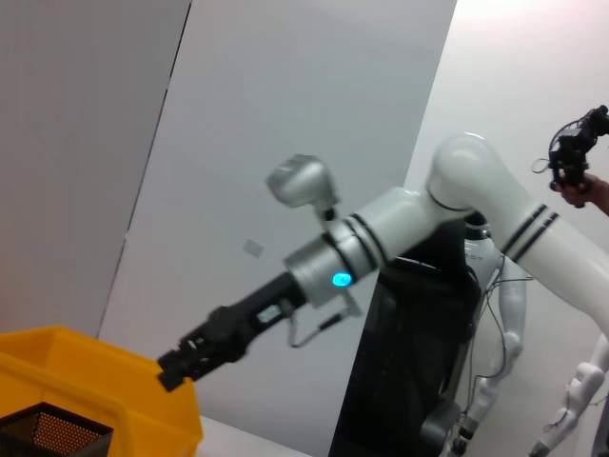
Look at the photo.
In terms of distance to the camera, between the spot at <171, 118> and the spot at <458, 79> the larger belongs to the spot at <458, 79>.
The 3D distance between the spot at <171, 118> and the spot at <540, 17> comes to 193 cm.
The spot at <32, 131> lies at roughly 64 cm from the camera.
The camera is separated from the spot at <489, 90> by 234 cm.
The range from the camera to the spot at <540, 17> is 230 cm.
